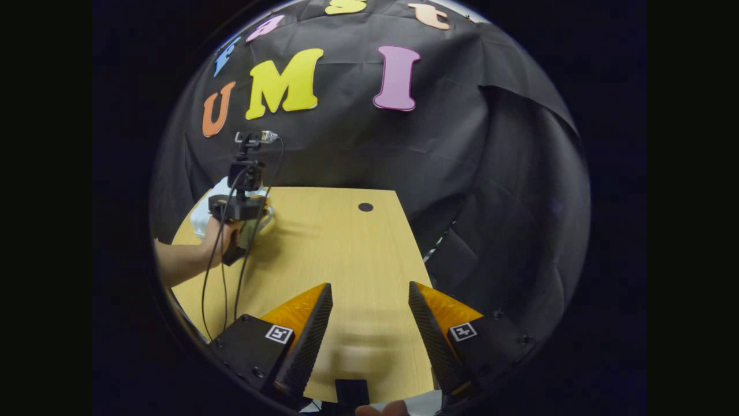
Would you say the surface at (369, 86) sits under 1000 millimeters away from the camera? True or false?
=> True.
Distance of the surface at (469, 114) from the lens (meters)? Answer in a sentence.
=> The surface at (469, 114) lies at roughly 0.616 meters from the camera.
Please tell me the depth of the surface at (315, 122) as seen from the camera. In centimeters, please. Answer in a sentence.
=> The depth of the surface at (315, 122) is 59.2 centimeters.
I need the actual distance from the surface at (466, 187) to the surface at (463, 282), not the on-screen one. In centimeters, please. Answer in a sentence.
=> The straight-line distance between the surface at (466, 187) and the surface at (463, 282) is 60.9 centimeters.
